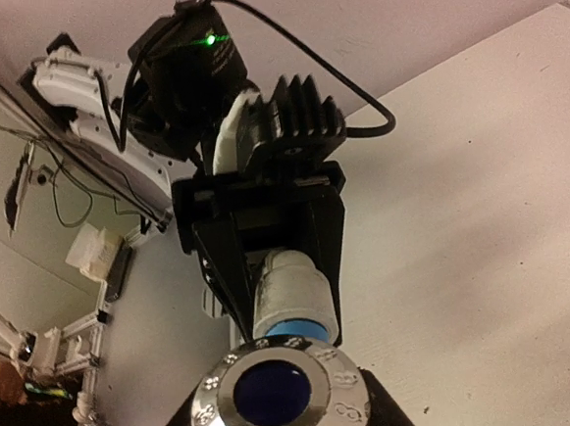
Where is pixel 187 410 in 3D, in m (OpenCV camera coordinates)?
(-0.023, 0.047, 0.069)

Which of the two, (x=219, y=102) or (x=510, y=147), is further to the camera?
(x=510, y=147)

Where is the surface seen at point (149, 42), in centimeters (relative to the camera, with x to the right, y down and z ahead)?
(-8.2, -10.3, 17.6)

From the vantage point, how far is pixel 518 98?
39.9 cm

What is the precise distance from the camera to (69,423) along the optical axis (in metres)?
0.594

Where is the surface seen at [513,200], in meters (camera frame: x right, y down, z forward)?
(0.268, -0.016, 0.335)

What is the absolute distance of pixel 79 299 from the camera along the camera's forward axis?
168.9cm

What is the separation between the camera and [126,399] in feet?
1.725

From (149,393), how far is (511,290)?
56.6 cm

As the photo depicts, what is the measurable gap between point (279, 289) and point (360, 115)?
52.1cm

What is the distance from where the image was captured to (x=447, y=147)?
0.437 metres

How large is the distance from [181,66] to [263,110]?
0.102 metres

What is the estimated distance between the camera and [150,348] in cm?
56.7

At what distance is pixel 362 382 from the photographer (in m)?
0.073

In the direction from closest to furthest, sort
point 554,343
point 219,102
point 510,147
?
1. point 219,102
2. point 554,343
3. point 510,147

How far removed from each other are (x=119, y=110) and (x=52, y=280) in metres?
1.759

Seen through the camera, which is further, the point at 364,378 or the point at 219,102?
the point at 219,102

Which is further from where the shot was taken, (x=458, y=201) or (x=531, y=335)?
(x=458, y=201)

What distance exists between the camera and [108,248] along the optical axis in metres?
0.858

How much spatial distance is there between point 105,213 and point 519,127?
902 mm

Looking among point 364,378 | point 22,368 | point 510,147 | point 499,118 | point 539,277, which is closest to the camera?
point 364,378

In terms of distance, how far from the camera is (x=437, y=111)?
0.486 meters

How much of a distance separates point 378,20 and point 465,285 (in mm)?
450
